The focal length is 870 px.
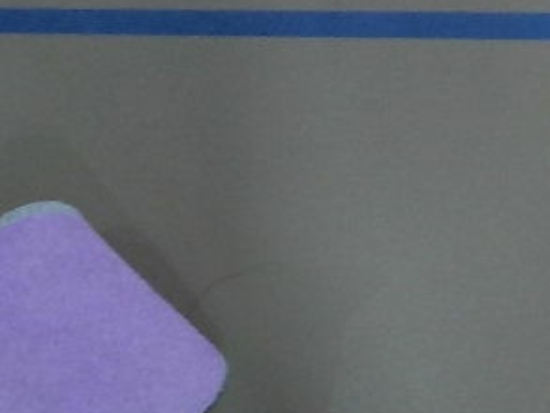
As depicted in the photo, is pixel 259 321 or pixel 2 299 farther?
pixel 259 321

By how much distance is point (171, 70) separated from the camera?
307mm

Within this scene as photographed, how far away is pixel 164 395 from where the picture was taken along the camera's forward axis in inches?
11.44

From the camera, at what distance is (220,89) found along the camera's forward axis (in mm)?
308

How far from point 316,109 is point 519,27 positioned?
0.240 feet

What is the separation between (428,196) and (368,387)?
73mm

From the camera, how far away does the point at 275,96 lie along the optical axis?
309 mm

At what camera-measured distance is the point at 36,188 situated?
0.313 metres

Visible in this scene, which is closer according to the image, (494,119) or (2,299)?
(2,299)

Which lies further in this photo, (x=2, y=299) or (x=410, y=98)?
(x=410, y=98)

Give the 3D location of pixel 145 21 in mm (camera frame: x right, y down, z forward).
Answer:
(-46, -66, 303)

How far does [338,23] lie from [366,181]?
0.056m

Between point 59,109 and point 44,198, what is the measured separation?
3.3 cm

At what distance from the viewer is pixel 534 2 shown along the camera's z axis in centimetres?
30.5

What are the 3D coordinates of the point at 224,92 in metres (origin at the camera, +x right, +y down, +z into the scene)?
(-0.018, -0.040, 0.308)

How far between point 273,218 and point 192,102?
0.167 feet

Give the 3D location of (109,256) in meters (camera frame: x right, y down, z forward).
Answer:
(-0.056, 0.017, 0.294)

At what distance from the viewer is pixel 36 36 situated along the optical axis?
30.4 cm

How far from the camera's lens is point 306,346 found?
0.324 m

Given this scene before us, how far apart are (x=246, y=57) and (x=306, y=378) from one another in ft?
0.388

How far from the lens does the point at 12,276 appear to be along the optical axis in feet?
0.942
